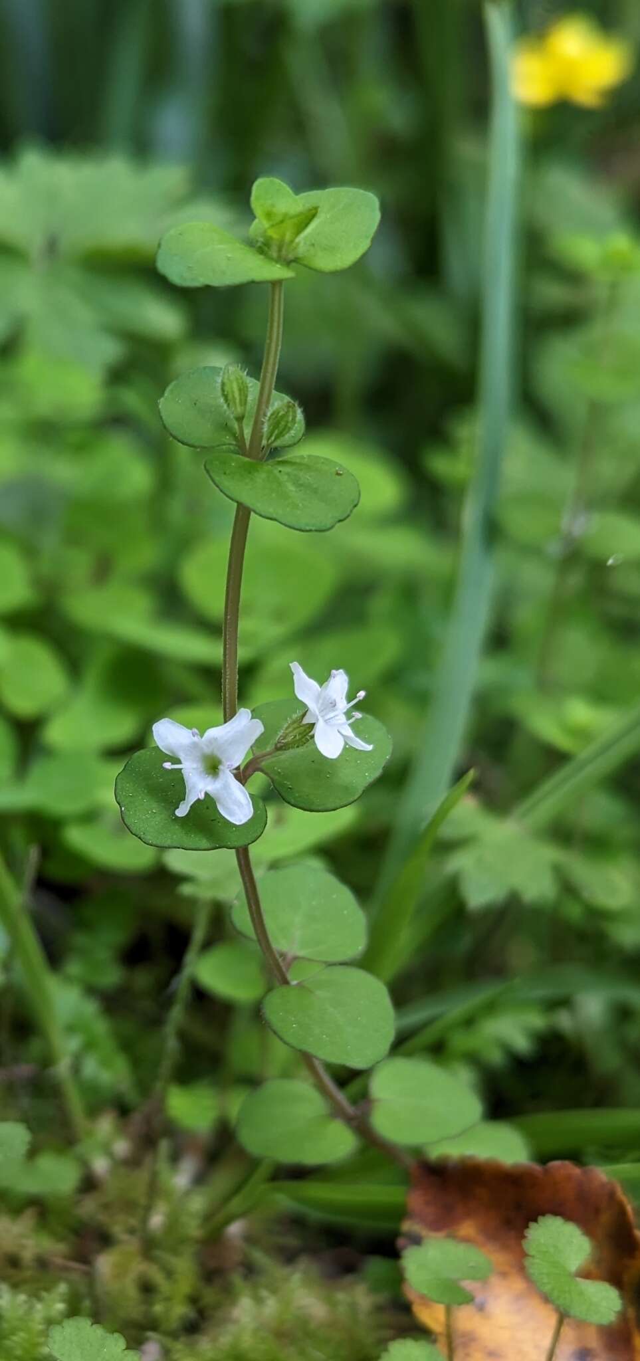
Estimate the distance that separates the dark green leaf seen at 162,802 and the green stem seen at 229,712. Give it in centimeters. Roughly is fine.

1

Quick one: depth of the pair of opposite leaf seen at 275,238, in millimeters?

157

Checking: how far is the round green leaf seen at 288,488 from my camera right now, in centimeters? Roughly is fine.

15

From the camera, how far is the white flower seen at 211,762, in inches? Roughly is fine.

6

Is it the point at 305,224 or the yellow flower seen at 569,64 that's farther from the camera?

yellow flower seen at 569,64

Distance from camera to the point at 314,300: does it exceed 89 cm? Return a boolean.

false

